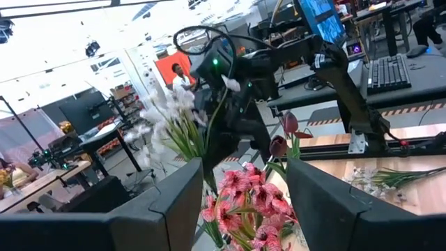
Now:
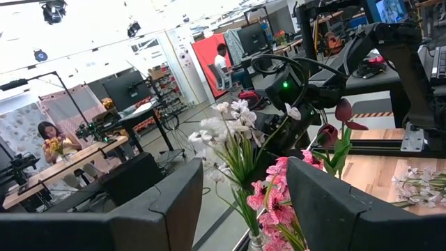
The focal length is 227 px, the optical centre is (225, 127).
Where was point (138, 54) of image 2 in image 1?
[98, 73]
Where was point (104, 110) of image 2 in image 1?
[62, 134]
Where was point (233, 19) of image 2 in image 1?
[196, 36]
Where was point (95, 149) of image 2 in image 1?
[53, 178]
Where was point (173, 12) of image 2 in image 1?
[134, 31]
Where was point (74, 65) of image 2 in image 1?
[25, 88]
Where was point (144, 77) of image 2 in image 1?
[106, 98]
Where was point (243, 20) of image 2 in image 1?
[205, 37]
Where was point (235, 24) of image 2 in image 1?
[197, 41]
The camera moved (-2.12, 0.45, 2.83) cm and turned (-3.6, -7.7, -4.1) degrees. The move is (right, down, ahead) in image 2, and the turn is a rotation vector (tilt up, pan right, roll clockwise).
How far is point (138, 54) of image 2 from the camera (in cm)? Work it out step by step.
In image 1: (98, 73)
Lens distortion: small
With the camera's turn undone = (98, 73) rotated by (3.6, 7.7, 4.1) degrees = (138, 54)
Shift in x = 138 - 138 = 0 px, too small to triangulate
Estimated depth ≈ 505.1 cm
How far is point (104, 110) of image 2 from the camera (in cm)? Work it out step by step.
In image 1: (62, 134)
Lens distortion: small
With the camera's turn undone = (62, 134) rotated by (3.6, 7.7, 4.1) degrees = (105, 110)
Shift in x = 105 - 104 = 1 px, too small to triangulate
Estimated depth ≈ 356.1 cm
